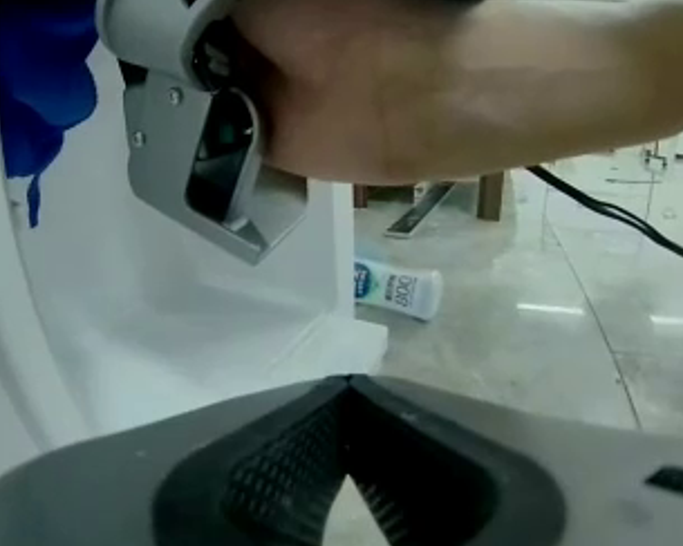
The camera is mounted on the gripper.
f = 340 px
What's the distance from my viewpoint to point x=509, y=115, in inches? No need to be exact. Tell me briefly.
The depth of point x=509, y=115 is 4 in.

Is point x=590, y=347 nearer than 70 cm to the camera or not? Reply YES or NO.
YES

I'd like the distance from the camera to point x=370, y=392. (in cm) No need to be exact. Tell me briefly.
Measured from the camera, point x=370, y=392 is 8 cm away.

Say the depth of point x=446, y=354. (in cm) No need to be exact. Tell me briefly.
From the viewpoint of this photo, point x=446, y=354 is 37 cm away.

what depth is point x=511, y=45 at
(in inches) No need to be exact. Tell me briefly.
The z-distance from the camera to point x=511, y=45 is 3 in.

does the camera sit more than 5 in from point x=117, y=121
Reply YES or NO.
YES

